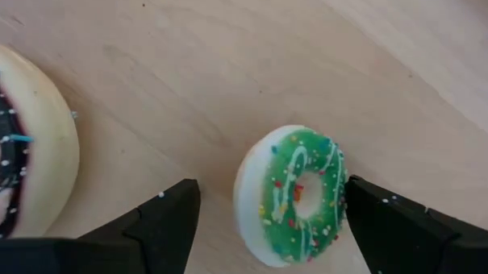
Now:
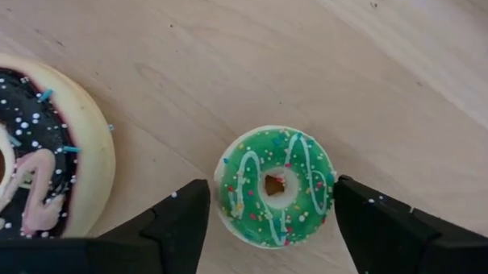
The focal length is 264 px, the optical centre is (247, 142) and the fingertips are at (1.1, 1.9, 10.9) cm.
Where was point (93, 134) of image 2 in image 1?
[50, 121]
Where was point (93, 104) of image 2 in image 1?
[53, 88]
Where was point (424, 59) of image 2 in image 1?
[417, 50]
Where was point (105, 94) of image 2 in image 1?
[68, 78]
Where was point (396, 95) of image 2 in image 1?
[386, 89]
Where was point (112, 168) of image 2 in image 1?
[75, 159]
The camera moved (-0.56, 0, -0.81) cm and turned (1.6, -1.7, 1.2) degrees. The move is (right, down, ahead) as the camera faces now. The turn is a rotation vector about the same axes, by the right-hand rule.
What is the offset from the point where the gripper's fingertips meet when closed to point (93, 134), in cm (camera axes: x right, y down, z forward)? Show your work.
In image 1: (50, 121)
Lens distortion: small
With the camera's turn undone = (50, 121) rotated by (-1.6, 1.7, -1.2) degrees = (62, 133)
Disparity in x = 62 - 93 = -31 px
Pixels from centre = 62 - 247 = -185 px
Depth = (focal length × move right - pixels from centre × move ahead) / disparity = (264 × (-0.56) - (-185) × (-0.81)) / (-31) = (-147.84 - 149.85) / (-31) = -297.69 / (-31) = 9.6 cm
Right of the camera = (x - centre x) × depth / focal length = (93 - 247) × 9.6 / 264 = -5.6 cm
Down from the camera = (y - centre y) × depth / focal length = (134 - 142) × 9.6 / 264 = -0.3 cm
Offset = (right, down, depth) - fingertips = (-5.6, -0.3, 9.6) - (1.1, 1.9, 10.9) = (-6.7, -2.2, -1.3) cm
If I closed now, would that point be between the fingertips? no
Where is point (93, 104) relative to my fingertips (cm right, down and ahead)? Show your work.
In image 1: (53, 88)
Lens distortion: small
With the camera's turn undone = (53, 88) rotated by (-1.6, 1.7, -1.2) degrees = (65, 101)
Disparity in x = 65 - 93 = -28 px
Pixels from centre = 65 - 247 = -182 px
Depth = (focal length × move right - pixels from centre × move ahead) / disparity = (264 × (-0.56) - (-182) × (-0.81)) / (-28) = (-147.84 - 147.42) / (-28) = -295.26 / (-28) = 10.5 cm
Right of the camera = (x - centre x) × depth / focal length = (93 - 247) × 10.5 / 264 = -6.1 cm
Down from the camera = (y - centre y) × depth / focal length = (104 - 142) × 10.5 / 264 = -1.5 cm
Offset = (right, down, depth) - fingertips = (-6.1, -1.5, 10.5) - (1.1, 1.9, 10.9) = (-7.2, -3.4, -0.4) cm
If I closed now, would that point be between the fingertips? no
